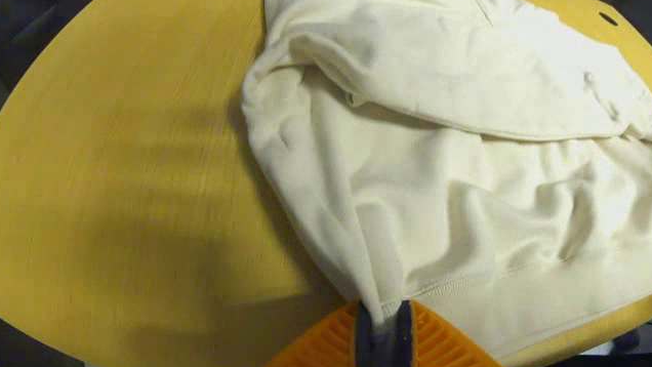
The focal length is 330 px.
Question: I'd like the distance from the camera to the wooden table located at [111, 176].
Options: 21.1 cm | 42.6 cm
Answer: 21.1 cm

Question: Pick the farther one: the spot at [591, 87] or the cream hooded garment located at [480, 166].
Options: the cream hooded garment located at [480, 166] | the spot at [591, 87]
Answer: the spot at [591, 87]

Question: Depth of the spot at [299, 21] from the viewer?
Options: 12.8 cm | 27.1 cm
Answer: 27.1 cm

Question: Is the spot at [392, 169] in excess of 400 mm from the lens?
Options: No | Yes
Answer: No

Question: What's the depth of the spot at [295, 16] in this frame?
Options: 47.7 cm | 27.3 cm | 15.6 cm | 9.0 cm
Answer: 27.3 cm

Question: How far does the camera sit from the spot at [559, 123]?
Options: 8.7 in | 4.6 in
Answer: 8.7 in

